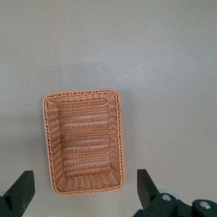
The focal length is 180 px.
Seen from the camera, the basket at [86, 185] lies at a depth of 59.8 cm.
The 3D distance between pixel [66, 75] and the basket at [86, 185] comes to 38.4 cm.
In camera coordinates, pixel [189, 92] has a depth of 63.0 cm.
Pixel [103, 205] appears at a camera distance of 65.0 cm.
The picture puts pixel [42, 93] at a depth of 58.9 cm.
